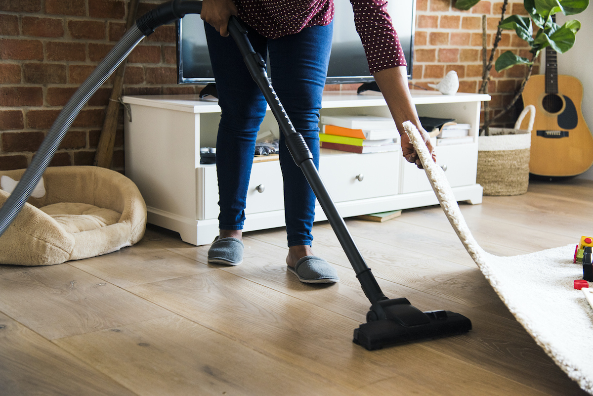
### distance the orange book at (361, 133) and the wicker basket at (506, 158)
86 cm

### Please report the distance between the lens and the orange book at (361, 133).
Approximately 342 cm.

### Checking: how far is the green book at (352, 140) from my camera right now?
It's about 345 cm away.

